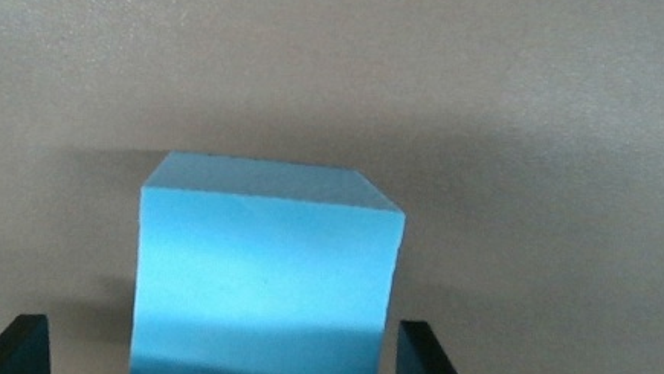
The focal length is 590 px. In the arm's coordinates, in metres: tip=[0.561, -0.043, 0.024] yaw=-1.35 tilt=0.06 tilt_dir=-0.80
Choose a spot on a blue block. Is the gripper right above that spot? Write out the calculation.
Blue block: at (267, 255)
Going straight down, the gripper lands at: (224, 355)
Offset right in the image ~ 0.011 m
Offset up in the image ~ 0.037 m
Image right, in the arm's axes = (cos(yaw), sin(yaw)) = (cos(-1.35), sin(-1.35)) = (0.219, -0.976)
Image up, in the arm's axes = (-sin(yaw), cos(yaw)) = (0.976, 0.219)
Move = offset right * image right + offset up * image up = 0.011 * (0.219, -0.976) + 0.037 * (0.976, 0.219) = (0.039, -0.003) m
Target = tip + move = (0.561, -0.043) + (0.039, -0.003) = (0.600, -0.046) m
Distance to move = sqrt(0.039**2 + (-0.003)**2) = 0.039 m
Lined up (within 0.02 m)? 0.039 >= 0.02, so no
